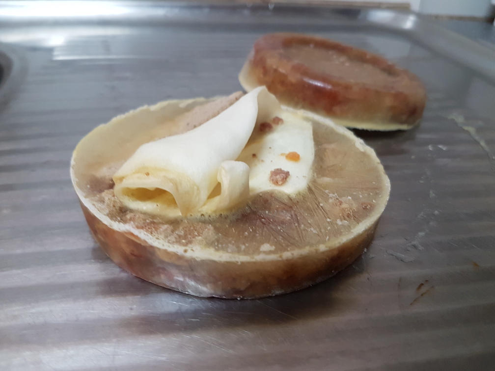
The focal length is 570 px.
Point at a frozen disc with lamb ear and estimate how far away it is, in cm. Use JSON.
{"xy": [229, 196], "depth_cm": 19.7}
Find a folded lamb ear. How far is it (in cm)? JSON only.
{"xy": [190, 159], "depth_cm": 20.2}
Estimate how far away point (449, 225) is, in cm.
24.8
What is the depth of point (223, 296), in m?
0.204
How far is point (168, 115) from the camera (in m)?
0.262
